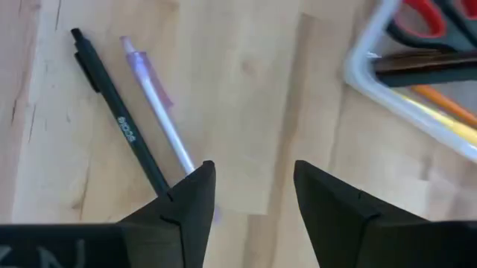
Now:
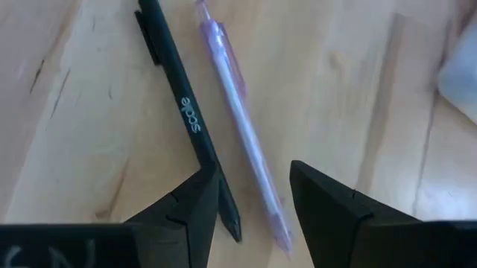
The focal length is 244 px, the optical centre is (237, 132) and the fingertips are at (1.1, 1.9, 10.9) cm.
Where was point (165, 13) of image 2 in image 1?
[97, 51]
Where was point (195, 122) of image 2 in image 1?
[130, 134]
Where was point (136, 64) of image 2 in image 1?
[83, 95]
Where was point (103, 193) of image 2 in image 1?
[75, 192]
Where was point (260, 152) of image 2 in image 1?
[184, 149]
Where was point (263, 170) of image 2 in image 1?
[190, 164]
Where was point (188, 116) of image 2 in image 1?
[125, 130]
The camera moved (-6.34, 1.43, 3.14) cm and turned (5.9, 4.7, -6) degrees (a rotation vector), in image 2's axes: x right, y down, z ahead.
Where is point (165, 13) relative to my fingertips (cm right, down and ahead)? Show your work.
Same point in image 1: (97, 51)
Lens distortion: small
Without the rotation = (97, 51) rotated by (-5.9, -4.7, 6) degrees = (82, 59)
Disparity in x = 82 - 165 = -83 px
Pixels from centre = 82 - 237 = -155 px
Depth = (focal length * move right - pixels from centre * move ahead) / disparity = (244 * (-6.34) - (-155) * 3.14) / (-83) = (-1546.96 - (-486.7)) / (-83) = -1060.26 / (-83) = 12.8 cm
Right of the camera ~ -3.8 cm
Down from the camera ~ -6.4 cm
From the fingertips = (right, down, depth) - fingertips = (-3.8, -6.4, 12.8) - (1.1, 1.9, 10.9) = (-4.9, -8.3, 1.9) cm
Between the fingers? no
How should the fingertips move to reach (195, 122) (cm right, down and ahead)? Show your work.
Same point in image 1: (130, 134)
Lens distortion: small
Without the rotation = (130, 134) rotated by (-5.9, -4.7, 6) degrees = (104, 147)
Disparity in x = 104 - 195 = -91 px
Pixels from centre = 104 - 237 = -133 px
Depth = (focal length * move right - pixels from centre * move ahead) / disparity = (244 * (-6.34) - (-133) * 3.14) / (-91) = (-1546.96 - (-417.62)) / (-91) = -1129.34 / (-91) = 12.4 cm
Right of the camera = (x - centre x) * depth / focal length = (195 - 237) * 12.4 / 244 = -2.1 cm
Down from the camera = (y - centre y) * depth / focal length = (122 - 132) * 12.4 / 244 = -0.5 cm
From the fingertips = (right, down, depth) - fingertips = (-2.1, -0.5, 12.4) - (1.1, 1.9, 10.9) = (-3.2, -2.4, 1.5) cm
Between the fingers? no
